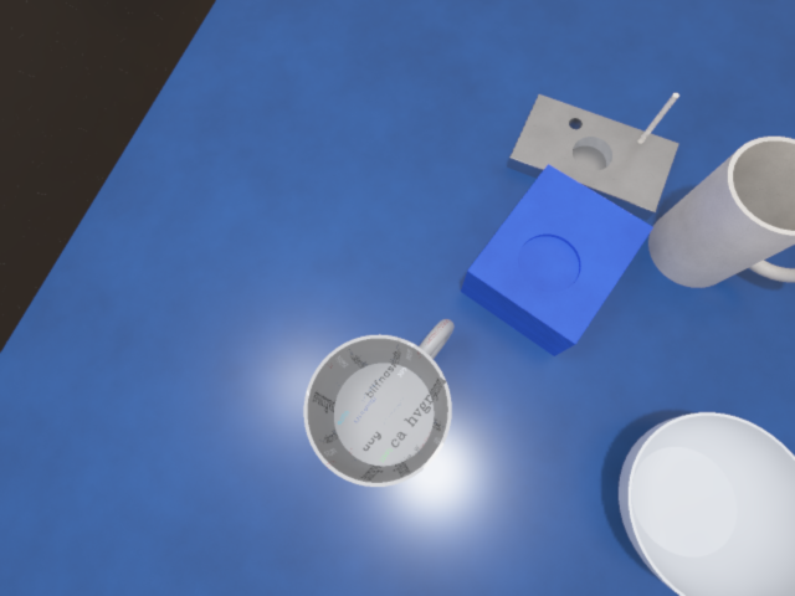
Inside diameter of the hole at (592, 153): 3.3 centimeters
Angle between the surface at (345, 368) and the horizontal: 83°
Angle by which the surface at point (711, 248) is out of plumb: 0°
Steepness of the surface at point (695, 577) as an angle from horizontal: 54°
